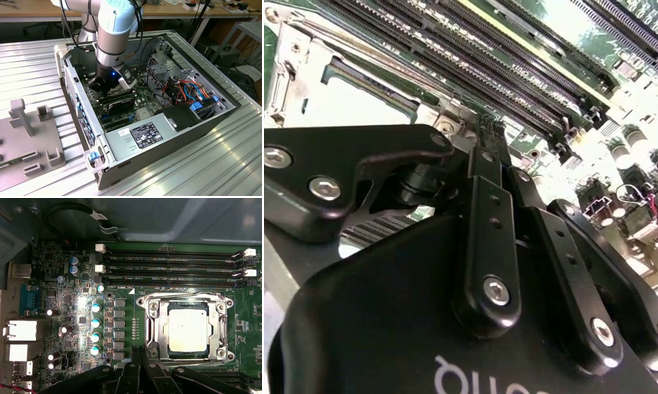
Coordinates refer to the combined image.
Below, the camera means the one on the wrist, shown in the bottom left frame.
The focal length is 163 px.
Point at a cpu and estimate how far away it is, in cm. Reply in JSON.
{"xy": [188, 330], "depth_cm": 16.3}
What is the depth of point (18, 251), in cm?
11.9
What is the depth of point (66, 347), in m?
0.165
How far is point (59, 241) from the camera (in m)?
0.171
